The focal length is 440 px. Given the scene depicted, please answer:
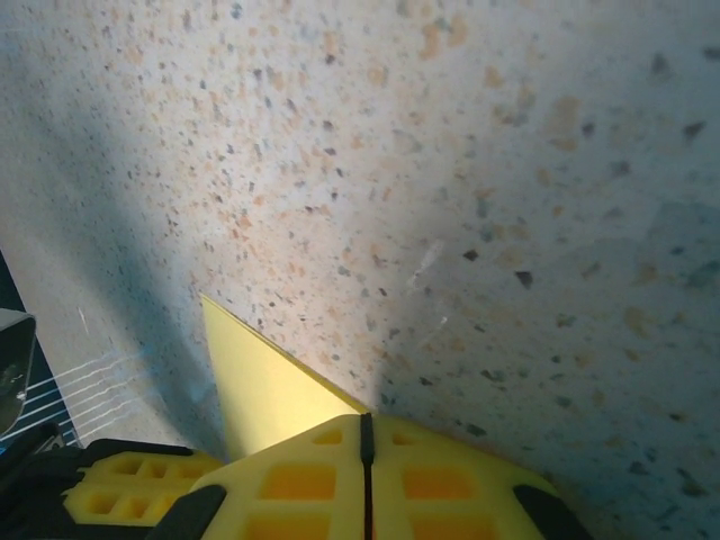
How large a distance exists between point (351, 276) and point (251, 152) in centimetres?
3.6

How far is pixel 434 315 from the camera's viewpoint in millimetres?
74

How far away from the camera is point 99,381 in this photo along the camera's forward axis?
1.109ft

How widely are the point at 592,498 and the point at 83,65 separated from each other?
0.184m

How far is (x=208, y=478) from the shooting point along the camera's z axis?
0.214 feet

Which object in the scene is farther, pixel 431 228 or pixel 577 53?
pixel 431 228

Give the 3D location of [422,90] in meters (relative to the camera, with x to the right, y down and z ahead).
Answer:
(0.009, -0.026, 0.062)

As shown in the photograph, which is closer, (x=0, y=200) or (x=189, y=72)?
(x=189, y=72)

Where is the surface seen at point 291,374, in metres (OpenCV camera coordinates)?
(-0.018, 0.026, 0.114)

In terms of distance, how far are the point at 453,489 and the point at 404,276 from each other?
3.5 cm

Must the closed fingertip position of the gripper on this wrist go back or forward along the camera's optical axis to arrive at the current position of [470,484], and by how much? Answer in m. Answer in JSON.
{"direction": "back", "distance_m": 0.028}

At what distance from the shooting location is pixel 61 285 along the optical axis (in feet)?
1.038

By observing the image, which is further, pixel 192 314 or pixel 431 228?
pixel 192 314

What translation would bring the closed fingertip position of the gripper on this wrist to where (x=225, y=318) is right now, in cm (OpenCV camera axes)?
(-4.3, -2.1, 4.0)

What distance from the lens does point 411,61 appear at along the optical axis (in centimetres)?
6.1

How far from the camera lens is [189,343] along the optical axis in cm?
16.4

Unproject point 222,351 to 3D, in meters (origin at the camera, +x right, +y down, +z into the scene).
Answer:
(-0.046, 0.025, 0.144)

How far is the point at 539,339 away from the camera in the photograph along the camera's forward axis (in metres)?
0.062

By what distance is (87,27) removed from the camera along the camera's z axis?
0.134 m

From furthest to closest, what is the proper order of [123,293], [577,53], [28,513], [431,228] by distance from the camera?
[123,293], [28,513], [431,228], [577,53]

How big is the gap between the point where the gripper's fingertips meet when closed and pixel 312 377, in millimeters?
22

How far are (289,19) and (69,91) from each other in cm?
13.7

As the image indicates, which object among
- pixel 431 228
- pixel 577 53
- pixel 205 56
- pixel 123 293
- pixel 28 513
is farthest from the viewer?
pixel 123 293

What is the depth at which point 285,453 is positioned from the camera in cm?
7.2

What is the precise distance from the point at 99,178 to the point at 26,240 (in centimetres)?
25.5

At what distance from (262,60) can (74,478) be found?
156mm

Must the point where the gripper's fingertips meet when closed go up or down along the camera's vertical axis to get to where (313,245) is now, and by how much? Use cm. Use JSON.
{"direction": "up", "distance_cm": 4.1}
